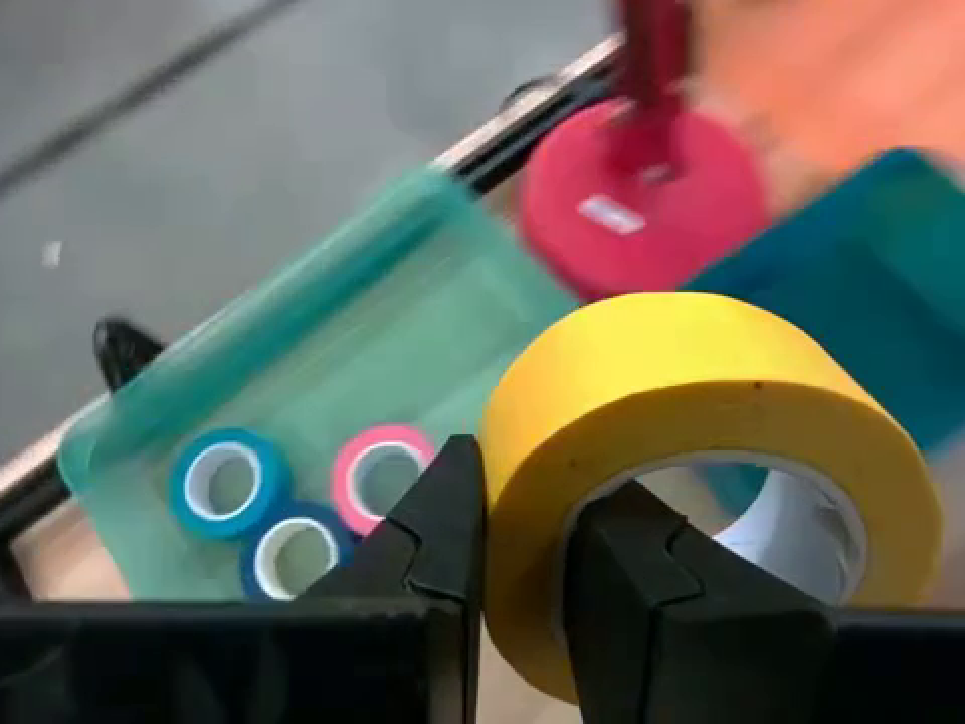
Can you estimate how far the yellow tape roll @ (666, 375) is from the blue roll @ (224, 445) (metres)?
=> The Euclidean distance from the blue roll @ (224, 445) to the yellow tape roll @ (666, 375) measures 0.330 metres.
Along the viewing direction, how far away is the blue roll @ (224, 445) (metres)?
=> The z-distance from the camera to the blue roll @ (224, 445) is 0.365 metres.
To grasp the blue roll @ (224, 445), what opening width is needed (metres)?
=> A gripper closing on the blue roll @ (224, 445) needs an opening of about 0.063 metres.
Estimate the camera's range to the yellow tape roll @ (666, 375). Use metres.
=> The camera sees the yellow tape roll @ (666, 375) at a depth of 0.077 metres.
